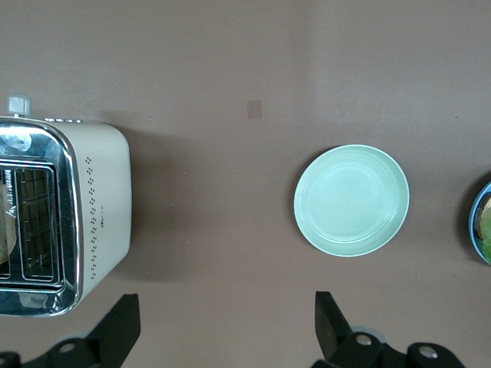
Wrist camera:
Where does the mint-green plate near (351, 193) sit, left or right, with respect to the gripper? right
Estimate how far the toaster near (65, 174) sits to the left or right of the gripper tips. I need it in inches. Probably 8 inches to the left.
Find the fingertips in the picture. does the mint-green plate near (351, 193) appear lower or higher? The mint-green plate near (351, 193) is higher in the picture.
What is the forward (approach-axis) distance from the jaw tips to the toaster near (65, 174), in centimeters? About 18 centimeters.
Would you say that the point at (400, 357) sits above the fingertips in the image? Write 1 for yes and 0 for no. 0.
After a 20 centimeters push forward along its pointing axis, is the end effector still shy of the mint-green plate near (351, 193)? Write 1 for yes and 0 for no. 1
